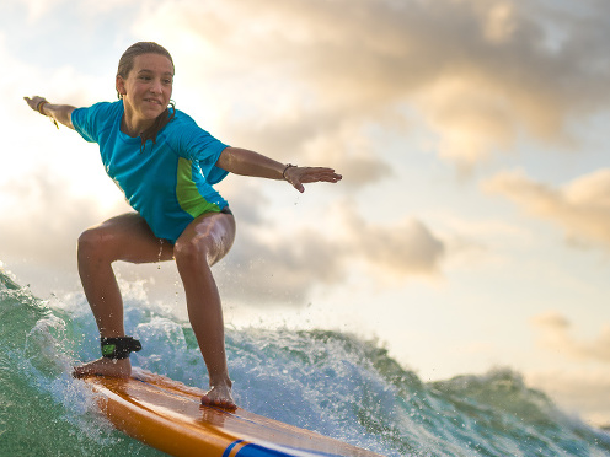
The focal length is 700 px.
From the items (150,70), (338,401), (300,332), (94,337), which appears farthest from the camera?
(300,332)

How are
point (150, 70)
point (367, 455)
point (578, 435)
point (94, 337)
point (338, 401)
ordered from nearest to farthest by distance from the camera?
point (367, 455)
point (150, 70)
point (94, 337)
point (338, 401)
point (578, 435)

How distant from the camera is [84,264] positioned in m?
4.20

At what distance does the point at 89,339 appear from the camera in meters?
6.06

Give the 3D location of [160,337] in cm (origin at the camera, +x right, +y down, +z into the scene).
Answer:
(-128, 96, 611)

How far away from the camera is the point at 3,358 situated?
4275 mm

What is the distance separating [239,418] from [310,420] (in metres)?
1.60

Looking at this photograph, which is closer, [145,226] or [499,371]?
[145,226]

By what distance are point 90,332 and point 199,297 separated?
292 cm

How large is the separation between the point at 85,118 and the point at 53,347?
152 cm

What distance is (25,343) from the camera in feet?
15.1

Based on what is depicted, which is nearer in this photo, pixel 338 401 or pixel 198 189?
pixel 198 189

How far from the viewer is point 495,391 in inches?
443

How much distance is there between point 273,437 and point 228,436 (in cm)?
27

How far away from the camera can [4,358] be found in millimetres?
4282

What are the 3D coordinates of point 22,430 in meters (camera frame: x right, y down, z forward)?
(-1.39, 1.00, 3.39)

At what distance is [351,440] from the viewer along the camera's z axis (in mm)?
4503

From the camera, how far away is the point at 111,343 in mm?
4267

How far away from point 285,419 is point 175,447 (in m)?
2.00

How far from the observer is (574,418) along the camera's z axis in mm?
10976

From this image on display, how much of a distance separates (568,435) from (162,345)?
22.7 ft

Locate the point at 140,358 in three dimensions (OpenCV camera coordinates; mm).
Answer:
(-1344, 1063, 5656)

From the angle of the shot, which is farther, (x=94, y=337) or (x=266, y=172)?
(x=94, y=337)
